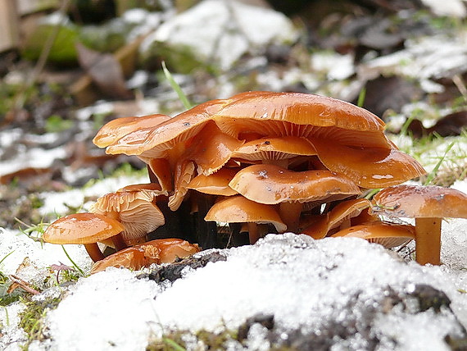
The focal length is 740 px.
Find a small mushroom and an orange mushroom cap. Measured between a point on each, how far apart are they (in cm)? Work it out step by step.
Small mushroom: pixel (291, 189), depth ~ 25.5 cm
Orange mushroom cap: pixel (301, 118), depth ~ 25.9 cm
Offset across the image ~ 2.5 cm
Depth offset = 25.9 - 25.5 = 0.4 cm
Straight-line distance = sqrt(offset across the image**2 + depth offset**2) = sqrt(2.5**2 + 0.4**2) = 2.5 cm
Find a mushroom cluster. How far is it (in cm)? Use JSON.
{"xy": [260, 173], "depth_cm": 26.3}
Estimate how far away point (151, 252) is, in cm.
28.3
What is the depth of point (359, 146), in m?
0.292
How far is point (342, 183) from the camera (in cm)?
25.9
